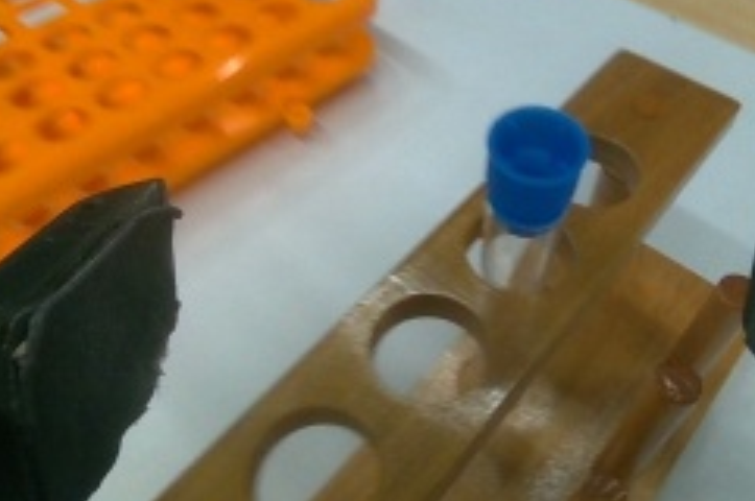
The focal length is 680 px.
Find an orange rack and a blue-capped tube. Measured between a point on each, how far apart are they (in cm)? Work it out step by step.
Orange rack: at (95, 76), depth ≈ 24.6 cm
Blue-capped tube: at (537, 136), depth ≈ 11.2 cm
Offset in the image plane ≈ 13.4 cm
Depth offset = 24.6 - 11.2 = 13.4 cm
Total distance = sqrt(offset in the image plane^2 + depth offset^2) = sqrt(13.4^2 + 13.4^2) = 19.0 cm
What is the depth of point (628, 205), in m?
0.151
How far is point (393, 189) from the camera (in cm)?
26.8
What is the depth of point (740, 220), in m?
0.253
